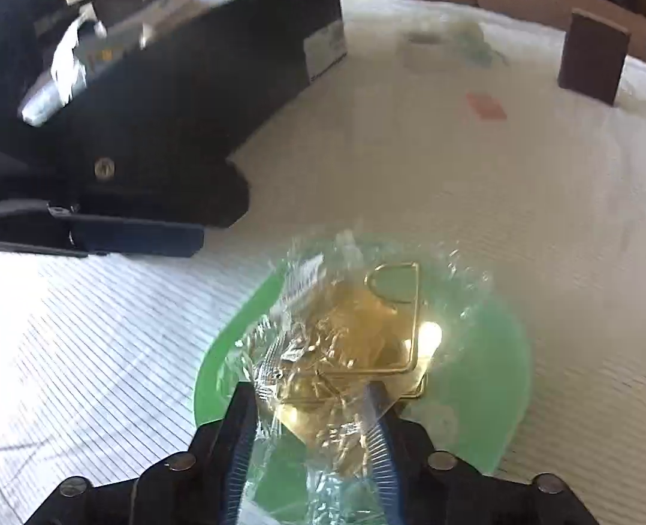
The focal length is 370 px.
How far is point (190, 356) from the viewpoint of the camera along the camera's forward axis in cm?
18.1

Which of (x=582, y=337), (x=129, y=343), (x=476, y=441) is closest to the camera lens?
(x=476, y=441)

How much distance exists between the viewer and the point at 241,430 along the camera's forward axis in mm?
88

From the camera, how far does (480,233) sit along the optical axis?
205 mm

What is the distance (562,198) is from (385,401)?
0.684ft

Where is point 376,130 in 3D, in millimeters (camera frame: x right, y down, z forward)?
(42, -105, 278)

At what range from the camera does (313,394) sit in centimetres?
11.6

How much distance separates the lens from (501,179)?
0.23 metres

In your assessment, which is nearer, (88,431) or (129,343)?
(88,431)

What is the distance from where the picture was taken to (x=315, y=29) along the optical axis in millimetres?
312

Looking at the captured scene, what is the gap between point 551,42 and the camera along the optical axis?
1.221ft

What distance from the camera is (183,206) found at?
88mm

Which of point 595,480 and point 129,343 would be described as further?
point 129,343

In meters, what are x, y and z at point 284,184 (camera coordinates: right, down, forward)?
(-0.026, -0.055, 0.252)

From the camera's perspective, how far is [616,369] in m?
0.14

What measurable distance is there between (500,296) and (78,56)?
0.929 ft

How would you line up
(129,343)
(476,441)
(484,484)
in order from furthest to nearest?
(129,343), (476,441), (484,484)

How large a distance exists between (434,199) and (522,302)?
87 millimetres

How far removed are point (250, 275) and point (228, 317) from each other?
0.093 feet

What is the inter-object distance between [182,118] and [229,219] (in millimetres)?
173

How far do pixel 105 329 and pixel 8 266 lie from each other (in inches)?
6.91

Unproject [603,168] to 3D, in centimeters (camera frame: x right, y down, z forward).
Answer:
(22.9, -8.3, 23.1)

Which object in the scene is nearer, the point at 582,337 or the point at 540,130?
the point at 582,337
